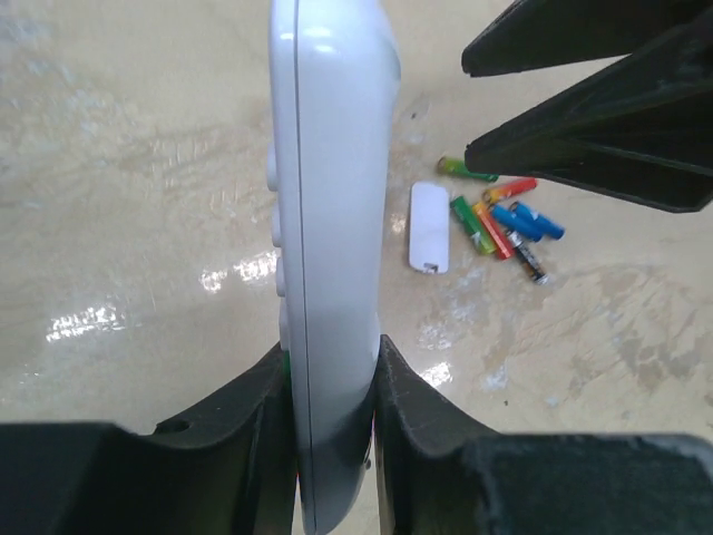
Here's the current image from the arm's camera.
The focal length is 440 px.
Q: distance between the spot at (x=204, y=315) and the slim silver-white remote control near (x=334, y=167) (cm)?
19.0 centimeters.
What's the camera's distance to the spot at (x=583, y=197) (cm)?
33.5 centimeters.
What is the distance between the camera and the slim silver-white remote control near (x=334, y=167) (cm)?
6.5 centimeters.
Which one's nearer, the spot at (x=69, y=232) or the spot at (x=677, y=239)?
The spot at (x=69, y=232).
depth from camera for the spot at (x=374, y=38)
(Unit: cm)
6.0 centimeters.
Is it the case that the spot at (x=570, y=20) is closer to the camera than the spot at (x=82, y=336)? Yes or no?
Yes.
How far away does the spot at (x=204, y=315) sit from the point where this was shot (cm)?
23.2 centimeters.
